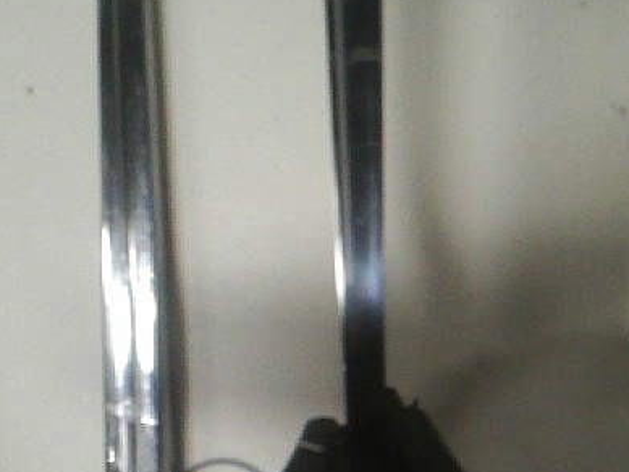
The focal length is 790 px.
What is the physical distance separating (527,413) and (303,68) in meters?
0.066

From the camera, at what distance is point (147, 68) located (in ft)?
0.442

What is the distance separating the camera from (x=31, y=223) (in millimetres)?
147

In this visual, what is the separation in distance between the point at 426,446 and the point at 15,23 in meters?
0.100

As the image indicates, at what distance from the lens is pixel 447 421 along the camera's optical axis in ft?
0.427

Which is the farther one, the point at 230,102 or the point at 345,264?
the point at 230,102

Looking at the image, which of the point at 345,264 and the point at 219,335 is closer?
the point at 345,264

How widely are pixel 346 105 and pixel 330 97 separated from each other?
0.010 metres

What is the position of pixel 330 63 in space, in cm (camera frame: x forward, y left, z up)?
(12.1, -0.2, 2.6)

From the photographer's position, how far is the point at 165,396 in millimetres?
143

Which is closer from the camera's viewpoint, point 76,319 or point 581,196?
point 581,196

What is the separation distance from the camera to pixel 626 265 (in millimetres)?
118

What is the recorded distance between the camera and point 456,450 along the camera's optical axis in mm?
98

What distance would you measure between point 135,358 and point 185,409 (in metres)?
0.013

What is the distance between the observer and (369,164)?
0.355 ft

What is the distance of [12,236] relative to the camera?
14.8 centimetres

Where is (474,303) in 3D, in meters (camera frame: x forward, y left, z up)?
(0.126, -0.026, -0.011)

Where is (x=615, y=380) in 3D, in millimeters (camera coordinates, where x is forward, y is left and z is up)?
(121, -46, -22)

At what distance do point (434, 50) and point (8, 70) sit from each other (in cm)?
7.5

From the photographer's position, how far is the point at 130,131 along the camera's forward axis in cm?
13.7

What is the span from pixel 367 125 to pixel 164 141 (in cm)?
4.4
